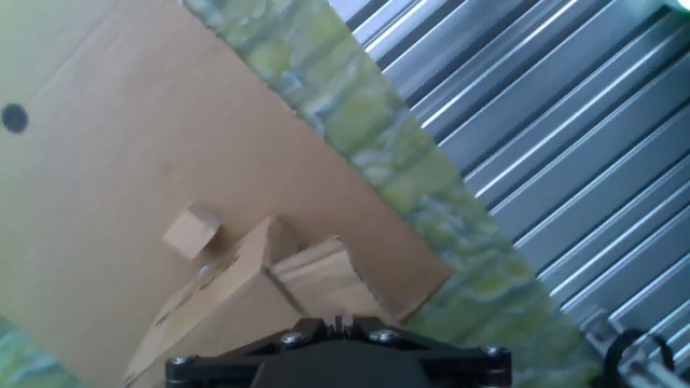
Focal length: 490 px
the depth at pixel column 480, row 328? Use centimeters. 43.5cm
I want to know how far pixel column 191, row 275 is from the camera. Use centimeters. 39.8cm
Please tell me the depth of pixel column 128, row 222 as seen from the camera. Use centimeters. 38.8cm
